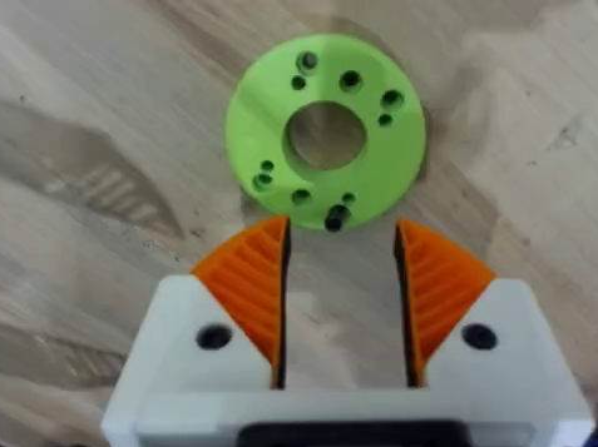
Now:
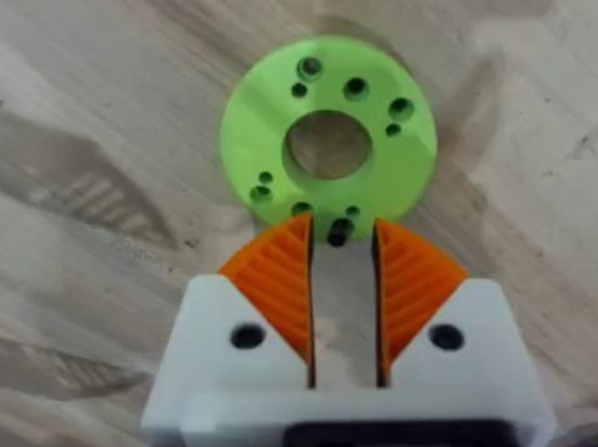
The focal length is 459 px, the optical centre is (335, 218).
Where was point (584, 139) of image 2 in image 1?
[564, 130]
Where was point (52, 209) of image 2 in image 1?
[66, 200]
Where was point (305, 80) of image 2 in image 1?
[303, 73]
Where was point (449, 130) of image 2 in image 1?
[437, 122]
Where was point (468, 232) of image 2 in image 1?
[458, 220]
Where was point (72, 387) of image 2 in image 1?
[80, 377]
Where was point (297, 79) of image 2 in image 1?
[297, 72]
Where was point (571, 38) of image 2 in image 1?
[548, 35]
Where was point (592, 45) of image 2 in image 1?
[568, 42]
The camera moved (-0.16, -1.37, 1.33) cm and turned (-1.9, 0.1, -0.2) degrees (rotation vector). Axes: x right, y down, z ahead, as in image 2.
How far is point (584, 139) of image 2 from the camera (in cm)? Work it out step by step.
Same point in image 1: (564, 130)
Lens distortion: small
Without the rotation = (564, 130) rotated by (1.9, -0.1, 0.2) degrees = (565, 115)
Disparity in y = 115 - 139 = -24 px
Pixels from centre = 115 - 218 = -103 px
Depth = (focal length * move down - pixels from centre * move ahead) / disparity = (459 * (-1.37) - (-103) * 1.33) / (-24) = (-628.83 - (-136.99)) / (-24) = -491.84 / (-24) = 20.5 cm
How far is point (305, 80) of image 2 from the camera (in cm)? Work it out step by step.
Same point in image 1: (303, 73)
Lens distortion: small
Without the rotation = (303, 73) rotated by (1.9, -0.1, 0.2) degrees = (302, 56)
Disparity in y = 56 - 80 = -24 px
Pixels from centre = 56 - 218 = -162 px
Depth = (focal length * move down - pixels from centre * move ahead) / disparity = (459 * (-1.37) - (-162) * 1.33) / (-24) = (-628.83 - (-215.46)) / (-24) = -413.37 / (-24) = 17.2 cm
